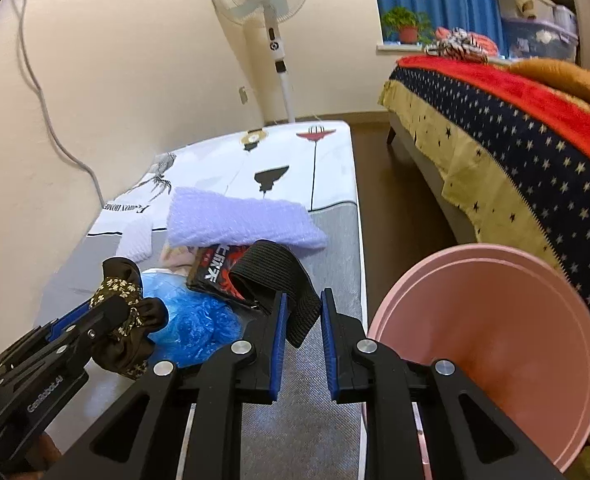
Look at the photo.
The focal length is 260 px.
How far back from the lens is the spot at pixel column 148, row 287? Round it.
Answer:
Roughly 8 inches from the viewpoint.
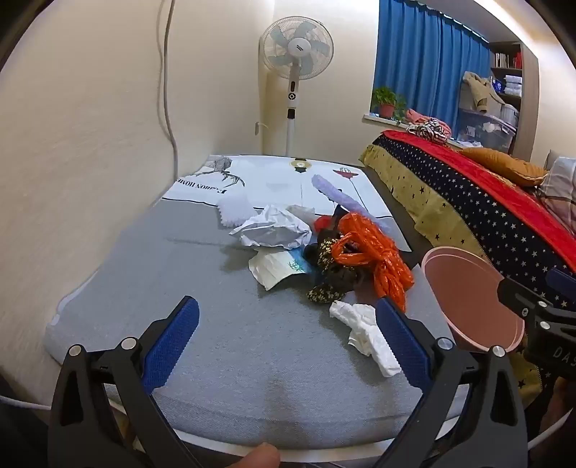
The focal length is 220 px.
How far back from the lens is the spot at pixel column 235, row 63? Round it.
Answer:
Roughly 26 inches from the viewpoint.
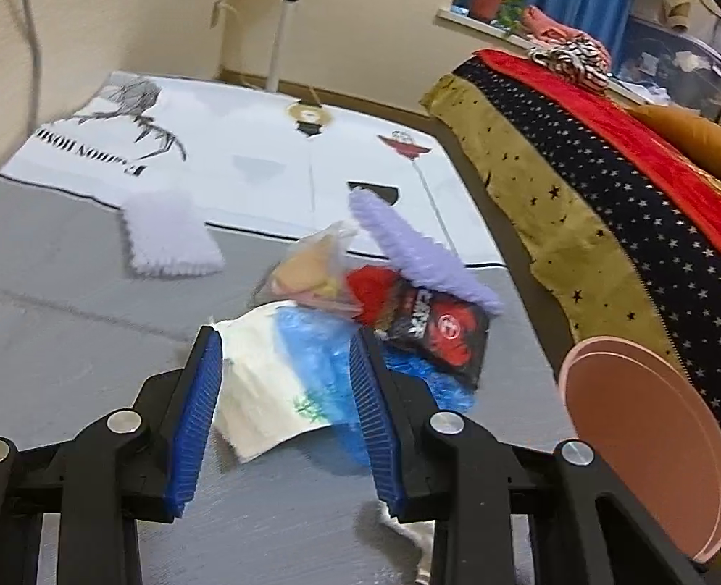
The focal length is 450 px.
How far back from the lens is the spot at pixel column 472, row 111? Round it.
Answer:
Roughly 40 inches from the viewpoint.
